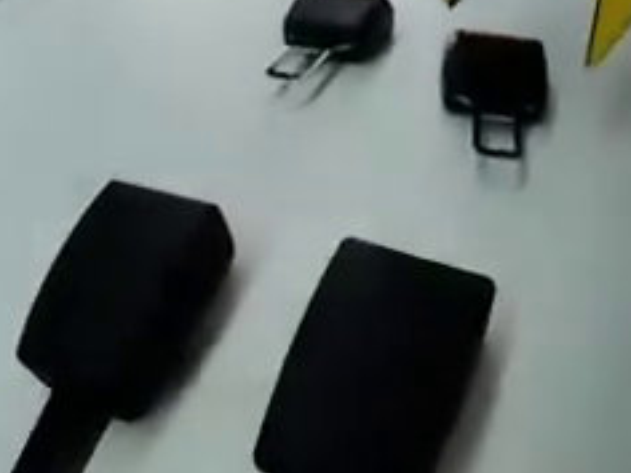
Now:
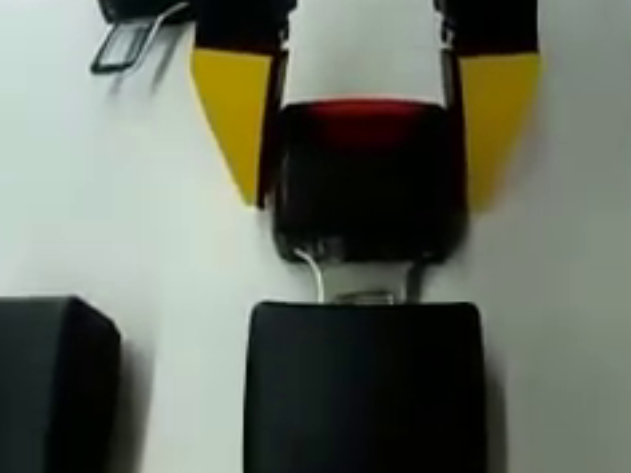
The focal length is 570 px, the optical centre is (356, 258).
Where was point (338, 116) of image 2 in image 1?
moved
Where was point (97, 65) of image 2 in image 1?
[272, 70]
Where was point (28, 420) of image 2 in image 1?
[153, 273]
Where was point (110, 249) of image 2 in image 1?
[245, 198]
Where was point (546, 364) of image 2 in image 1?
[549, 363]
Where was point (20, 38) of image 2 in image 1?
[209, 34]
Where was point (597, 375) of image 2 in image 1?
[588, 384]
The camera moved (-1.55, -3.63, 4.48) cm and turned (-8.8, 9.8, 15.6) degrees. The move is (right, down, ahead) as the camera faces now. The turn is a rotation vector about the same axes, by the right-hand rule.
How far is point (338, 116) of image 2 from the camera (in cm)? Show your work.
Same point in image 1: it moved, so can't triangulate
Depth ≈ 15.7 cm
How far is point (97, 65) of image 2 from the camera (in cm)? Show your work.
Same point in image 1: (272, 70)
Lens distortion: too large to triangulate
Depth ≈ 19.7 cm
